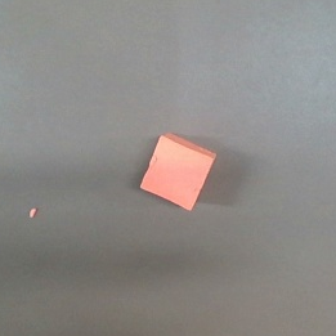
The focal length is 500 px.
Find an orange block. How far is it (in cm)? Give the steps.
Pixel: (178, 171)
Edges: (165, 199), (190, 141)
Size in pixels = √((190 - 165)² + (199 - 141)²) = 63 px
True size ≈ 6.6 cm
Distance = focal length × true size / size in pixels = 500 × 6.6 / 63 = 52.4 cm
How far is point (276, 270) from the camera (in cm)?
60.0
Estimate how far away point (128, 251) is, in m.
0.609
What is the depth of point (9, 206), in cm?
60.7
